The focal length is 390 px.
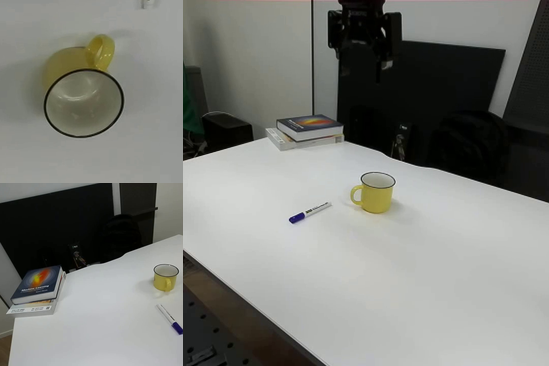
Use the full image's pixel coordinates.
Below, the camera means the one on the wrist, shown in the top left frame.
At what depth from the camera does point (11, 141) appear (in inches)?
23.04

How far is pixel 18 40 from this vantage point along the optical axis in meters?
0.513

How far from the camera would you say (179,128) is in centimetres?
62.8

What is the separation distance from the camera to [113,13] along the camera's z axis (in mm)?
520

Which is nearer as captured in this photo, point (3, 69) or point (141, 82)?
point (3, 69)

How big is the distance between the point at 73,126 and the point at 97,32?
12.9cm

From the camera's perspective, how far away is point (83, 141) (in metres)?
0.608

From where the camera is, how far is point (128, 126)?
24.00 inches

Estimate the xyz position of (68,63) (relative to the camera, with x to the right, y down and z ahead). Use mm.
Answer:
(-29, -34, 482)

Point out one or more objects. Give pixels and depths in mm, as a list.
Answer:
- cup (83,104): 553 mm

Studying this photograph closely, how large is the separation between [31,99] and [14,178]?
0.147m

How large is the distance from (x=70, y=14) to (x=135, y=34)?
0.308 ft

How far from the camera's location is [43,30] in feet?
1.683

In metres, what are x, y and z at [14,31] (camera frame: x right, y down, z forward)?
(-0.102, -0.080, 0.505)

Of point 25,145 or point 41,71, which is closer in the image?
point 41,71

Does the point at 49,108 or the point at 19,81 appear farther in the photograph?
the point at 19,81

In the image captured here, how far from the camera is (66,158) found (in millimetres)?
618
